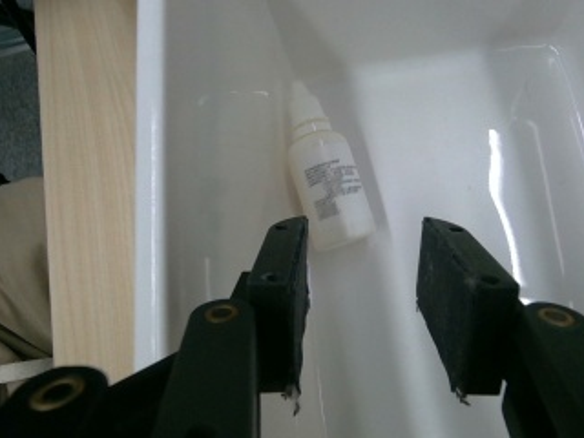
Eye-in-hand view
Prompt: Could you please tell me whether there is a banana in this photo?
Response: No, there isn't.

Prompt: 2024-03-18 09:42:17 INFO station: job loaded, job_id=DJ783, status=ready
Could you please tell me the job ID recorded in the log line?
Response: The job ID recorded in the log line is DJ783.

Prompt: Compared with the point at (48, 132), is the dropper bottle at pixel (325, 183) farther from the camera? Reply YES or NO.
Response: NO.

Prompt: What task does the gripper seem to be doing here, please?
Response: Reaching to pick up a small bottle.

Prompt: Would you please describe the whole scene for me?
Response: A black two-fingered gripper is positioned over a glossy white bin that holds a small white bottle with a pointed tip and a printed label. The bin rests beside a light wood-coloured surface, and part of a person in beige clothing seems to be visible at the left edge.

